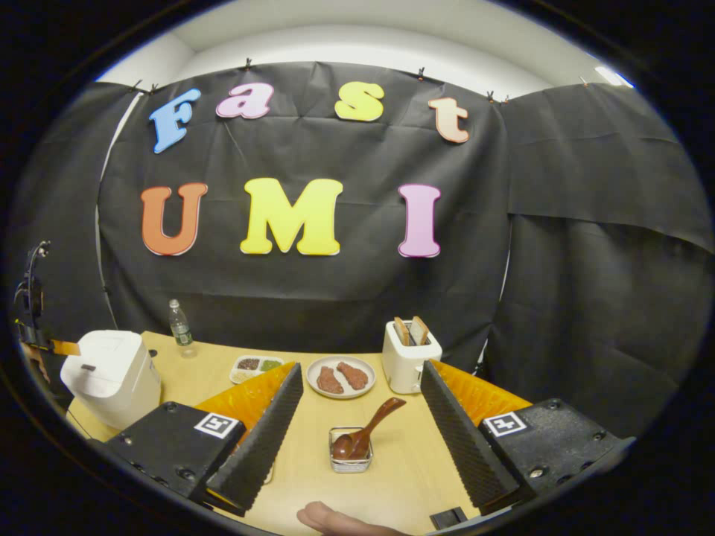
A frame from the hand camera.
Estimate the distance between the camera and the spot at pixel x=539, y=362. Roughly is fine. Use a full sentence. The estimated depth of the spot at pixel x=539, y=362 from the camera is 68 cm.
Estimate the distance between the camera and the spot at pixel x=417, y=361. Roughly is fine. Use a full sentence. The estimated depth of the spot at pixel x=417, y=361 from the camera is 55 cm.
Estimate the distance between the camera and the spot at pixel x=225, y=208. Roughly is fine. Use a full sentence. The estimated depth of the spot at pixel x=225, y=208 from the camera is 76 cm.
